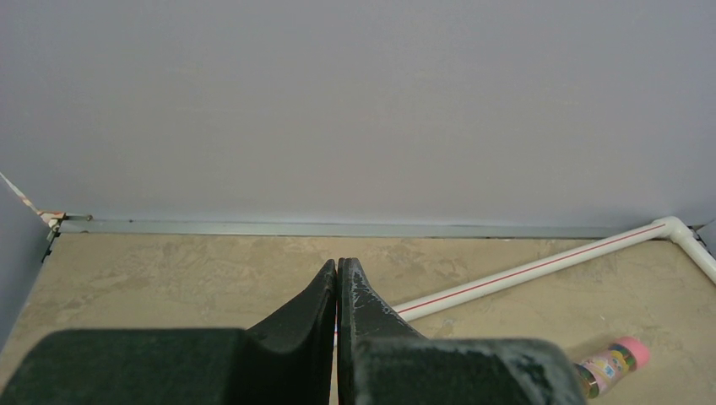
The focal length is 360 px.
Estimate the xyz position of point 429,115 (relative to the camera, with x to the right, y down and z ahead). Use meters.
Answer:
(0.079, -0.109, 0.433)

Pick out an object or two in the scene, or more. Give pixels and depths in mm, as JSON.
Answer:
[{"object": "pink-capped cylinder", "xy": [610, 367], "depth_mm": 475}]

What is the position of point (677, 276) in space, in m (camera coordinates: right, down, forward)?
(0.555, 0.124, 0.633)

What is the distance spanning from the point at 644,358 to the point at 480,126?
1.304 feet

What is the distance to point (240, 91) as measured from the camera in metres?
0.386

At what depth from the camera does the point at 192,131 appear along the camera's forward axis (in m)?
0.426

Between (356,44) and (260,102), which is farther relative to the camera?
(260,102)

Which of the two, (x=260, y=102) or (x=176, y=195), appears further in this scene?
(x=176, y=195)

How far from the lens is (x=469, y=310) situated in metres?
0.537

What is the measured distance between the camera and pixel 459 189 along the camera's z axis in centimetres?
55.6

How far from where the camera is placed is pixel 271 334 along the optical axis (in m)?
0.072

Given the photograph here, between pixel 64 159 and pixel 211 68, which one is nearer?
pixel 211 68

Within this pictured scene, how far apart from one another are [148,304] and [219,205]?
6.35 inches

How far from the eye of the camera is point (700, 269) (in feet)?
2.132

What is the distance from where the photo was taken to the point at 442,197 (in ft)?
1.866

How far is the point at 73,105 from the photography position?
1.260 ft

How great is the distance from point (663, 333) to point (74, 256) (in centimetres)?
88.1

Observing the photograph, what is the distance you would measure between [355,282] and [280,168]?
39.7 centimetres
